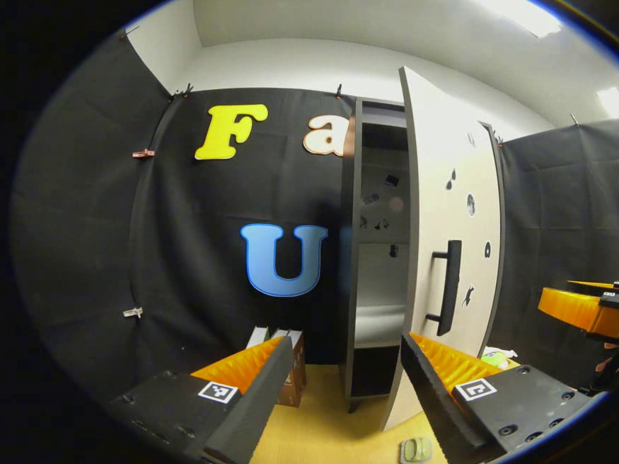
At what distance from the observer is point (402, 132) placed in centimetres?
52.9

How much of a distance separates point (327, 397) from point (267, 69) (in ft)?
5.48

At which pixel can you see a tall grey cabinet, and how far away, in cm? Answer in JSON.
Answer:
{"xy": [351, 257], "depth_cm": 44.5}

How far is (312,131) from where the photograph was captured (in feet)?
2.95

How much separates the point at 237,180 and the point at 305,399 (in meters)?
0.94

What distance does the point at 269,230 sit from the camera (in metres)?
0.87

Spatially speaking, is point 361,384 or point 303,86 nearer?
point 361,384

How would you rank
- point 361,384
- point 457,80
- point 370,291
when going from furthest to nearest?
point 457,80, point 370,291, point 361,384

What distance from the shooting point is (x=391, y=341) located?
1.483 ft

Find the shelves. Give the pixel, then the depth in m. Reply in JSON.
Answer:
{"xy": [382, 314], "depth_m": 0.658}

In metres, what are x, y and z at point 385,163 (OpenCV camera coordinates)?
(0.293, -0.308, 0.815)

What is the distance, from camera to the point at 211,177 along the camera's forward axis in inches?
32.97

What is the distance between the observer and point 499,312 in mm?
860

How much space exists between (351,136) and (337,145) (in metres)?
0.43

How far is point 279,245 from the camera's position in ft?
2.88

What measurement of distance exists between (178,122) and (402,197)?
1059 mm

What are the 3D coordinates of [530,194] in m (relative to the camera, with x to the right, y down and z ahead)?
(1.266, -0.256, 0.819)

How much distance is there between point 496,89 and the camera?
3.223 feet
